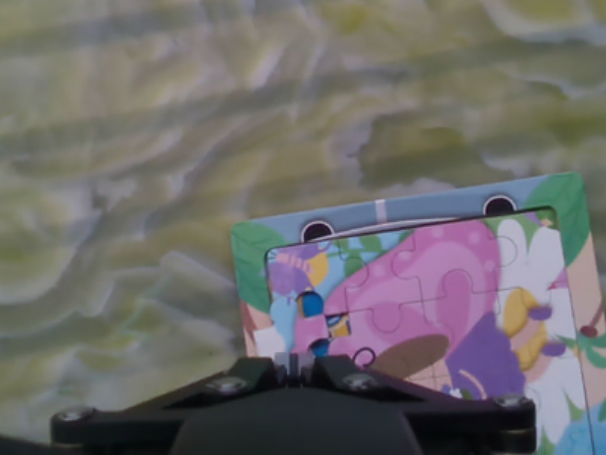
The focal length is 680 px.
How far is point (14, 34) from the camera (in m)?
0.284
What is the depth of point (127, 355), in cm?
28.1
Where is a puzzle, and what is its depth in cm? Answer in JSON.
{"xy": [439, 297], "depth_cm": 28.1}
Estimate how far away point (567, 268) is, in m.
0.283
